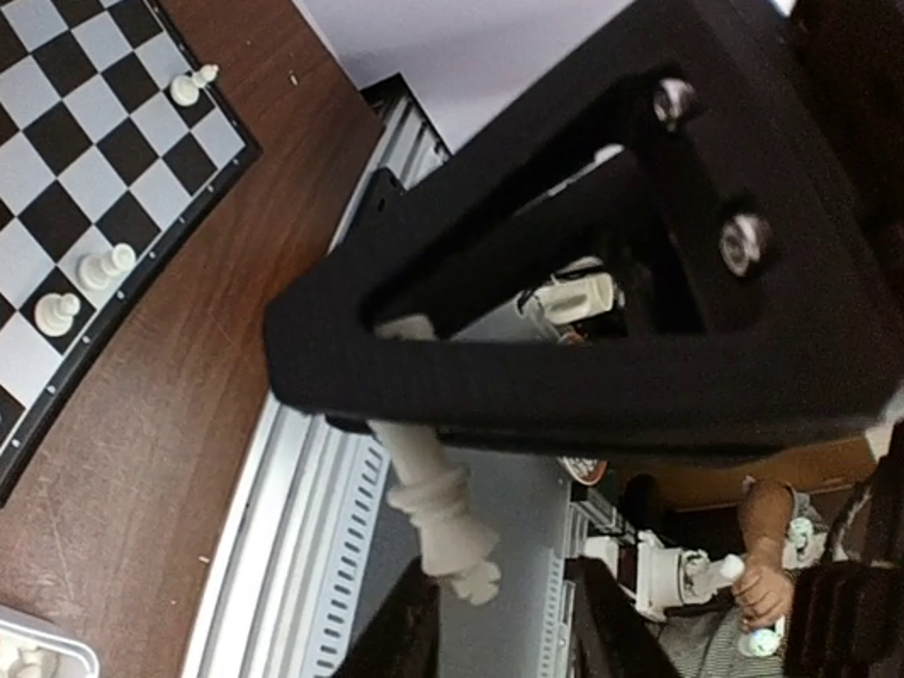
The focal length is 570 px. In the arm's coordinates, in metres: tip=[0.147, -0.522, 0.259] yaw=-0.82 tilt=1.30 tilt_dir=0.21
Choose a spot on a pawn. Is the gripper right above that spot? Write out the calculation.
Pawn: at (55, 311)
Where the gripper would land: (49, 526)
Gap right in the picture ≈ -0.034 m
Gap up in the picture ≈ 0.094 m
Picture right, in the arm's axes = (cos(yaw), sin(yaw)) = (cos(-0.82), sin(-0.82)) = (0.682, -0.731)
Picture up, in the arm's axes = (-sin(yaw), cos(yaw)) = (0.731, 0.682)
Move = gap right × picture right + gap up × picture up = -0.034 × (0.682, -0.731) + 0.094 × (0.731, 0.682) = (0.046, 0.089) m
Target = tip + move = (0.147, -0.522) + (0.046, 0.089) = (0.193, -0.433) m
Length of the move = √(0.046² + 0.089²) = 0.100 m
Lined up (within 0.02 m)? 0.100 ≥ 0.02, so no
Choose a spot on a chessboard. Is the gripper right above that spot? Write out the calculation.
Chessboard: at (77, 169)
Where the gripper would land: (49, 526)
Gap right in the picture ≈ -0.053 m (measured in the arm's xy plane; from this camera angle, the point appears right of the landing spot)
Gap up in the picture ≈ 0.169 m
Picture right, in the arm's axes = (cos(yaw), sin(yaw)) = (cos(-0.82), sin(-0.82)) = (0.682, -0.731)
Picture up, in the arm's axes = (-sin(yaw), cos(yaw)) = (0.731, 0.682)
Move = gap right × picture right + gap up × picture up = -0.053 × (0.682, -0.731) + 0.169 × (0.731, 0.682) = (0.087, 0.154) m
Target = tip + move = (0.147, -0.522) + (0.087, 0.154) = (0.234, -0.368) m
Length of the move = √(0.087² + 0.154²) = 0.177 m
Lined up (within 0.02 m)? 0.177 ≥ 0.02, so no
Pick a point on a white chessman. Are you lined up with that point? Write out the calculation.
White chessman: at (187, 87)
Where the gripper would land: (49, 526)
Gap right in the picture ≈ -0.019 m (measured in the arm's xy plane; from this camera angle, the point appears right of the landing spot)
Gap up in the picture ≈ 0.256 m
Picture right, in the arm's axes = (cos(yaw), sin(yaw)) = (cos(-0.82), sin(-0.82)) = (0.682, -0.731)
Picture up, in the arm's axes = (-sin(yaw), cos(yaw)) = (0.731, 0.682)
Move = gap right × picture right + gap up × picture up = -0.019 × (0.682, -0.731) + 0.256 × (0.731, 0.682) = (0.174, 0.188) m
Target = tip + move = (0.147, -0.522) + (0.174, 0.188) = (0.321, -0.334) m
Length of the move = √(0.174² + 0.188²) = 0.256 m
Lined up (within 0.02 m)? 0.256 ≥ 0.02, so no
